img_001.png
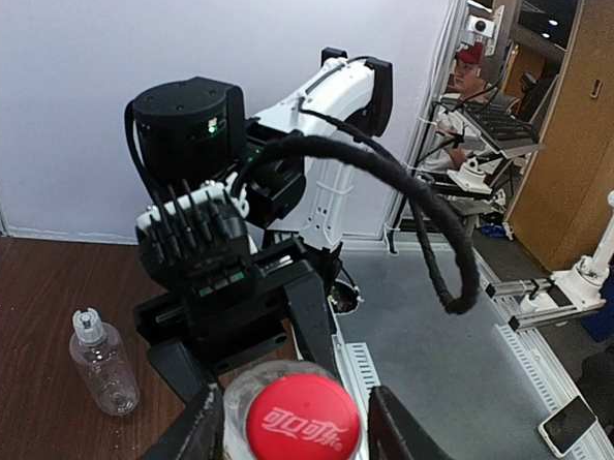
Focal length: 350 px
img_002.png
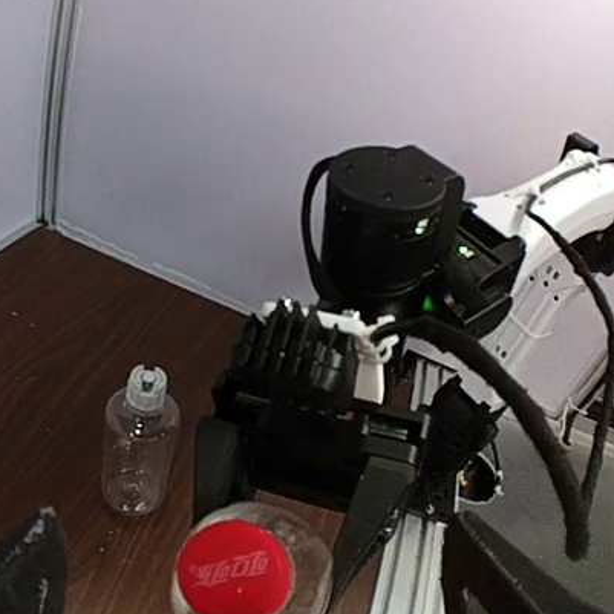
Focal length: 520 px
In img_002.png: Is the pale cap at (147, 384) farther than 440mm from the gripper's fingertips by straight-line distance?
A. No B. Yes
A. No
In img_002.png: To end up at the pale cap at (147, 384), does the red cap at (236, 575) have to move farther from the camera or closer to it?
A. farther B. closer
A. farther
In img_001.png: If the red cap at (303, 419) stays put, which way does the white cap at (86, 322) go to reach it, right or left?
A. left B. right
B. right
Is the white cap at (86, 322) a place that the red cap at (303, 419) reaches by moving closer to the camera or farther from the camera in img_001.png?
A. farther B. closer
A. farther
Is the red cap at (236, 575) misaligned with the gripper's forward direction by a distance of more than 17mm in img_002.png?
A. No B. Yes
B. Yes
